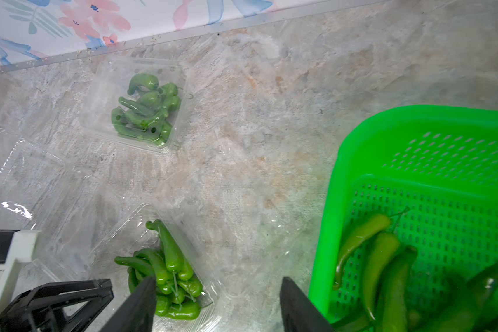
Left or right of the gripper: the green perforated basket @ 377,128?
A) right
B) left
A
What's the depth to the green perforated basket @ 377,128?
A) 181 mm
B) 265 mm
C) 389 mm
D) 569 mm
A
To center the gripper's aim on the green perforated basket @ 377,128, which vertical direction in the camera picture?
A) down
B) up
B
